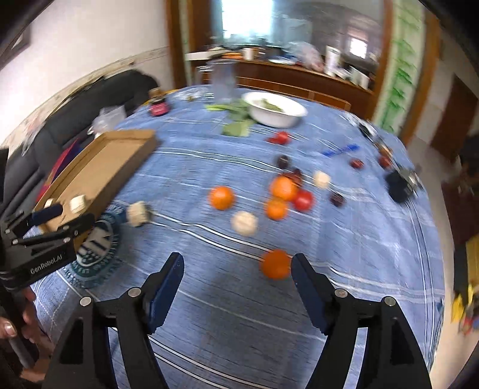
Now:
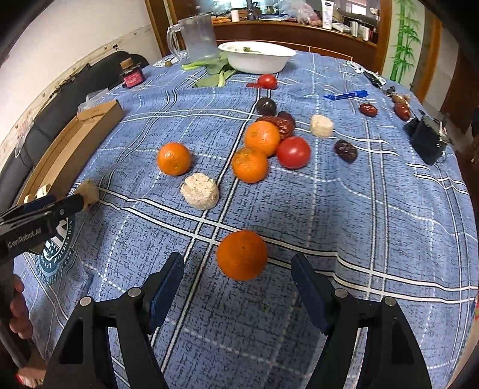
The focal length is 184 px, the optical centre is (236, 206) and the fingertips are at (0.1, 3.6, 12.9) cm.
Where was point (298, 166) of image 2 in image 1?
[304, 210]
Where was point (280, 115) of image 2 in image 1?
[294, 170]
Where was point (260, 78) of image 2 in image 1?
[278, 134]
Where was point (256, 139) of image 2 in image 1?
[278, 190]
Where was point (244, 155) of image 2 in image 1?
[271, 201]
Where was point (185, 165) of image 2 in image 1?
[230, 203]
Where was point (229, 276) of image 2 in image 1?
[271, 280]
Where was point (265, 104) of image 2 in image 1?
[282, 160]
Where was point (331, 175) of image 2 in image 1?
[325, 216]
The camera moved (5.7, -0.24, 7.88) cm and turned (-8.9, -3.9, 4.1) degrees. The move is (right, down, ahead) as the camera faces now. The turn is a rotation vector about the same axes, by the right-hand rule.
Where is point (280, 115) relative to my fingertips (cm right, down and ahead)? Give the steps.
Match in image 1: (294, 170)
Lens distortion: large, but it has little effect on this depth
Corrected for the turn = (294, 170) rotated by (8.9, 3.9, -4.1) degrees = (307, 133)
Shift in x = 307 − 280 = 27 px
Pixels from centre = 307 − 236 = 71 px
Depth = (focal length × move right − pixels from centre × move ahead) / shift = (184 × 5.7 − 71 × 7.88) / 27 = (1048.8 − 559.48) / 27 = 489.32 / 27 = 18.1 cm
Right of the camera ≈ 4.9 cm
Down from the camera ≈ -10.0 cm
From the fingertips = (right, down, depth) − fingertips = (4.9, -10.0, 18.1) − (0.1, 3.6, 12.9) = (4.8, -13.6, 5.2) cm
If I closed now, would that point be between the fingertips? no
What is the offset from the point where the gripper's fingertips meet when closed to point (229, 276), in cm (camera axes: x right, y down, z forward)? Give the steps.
Match in image 1: (271, 280)
Lens distortion: too large to triangulate
Depth ≈ 11.5 cm
Right of the camera ≈ -0.5 cm
Down from the camera ≈ 4.7 cm
From the fingertips = (right, down, depth) − fingertips = (-0.5, 4.7, 11.5) − (0.1, 3.6, 12.9) = (-0.6, 1.1, -1.4) cm
If I closed now, would that point be between the fingertips? yes
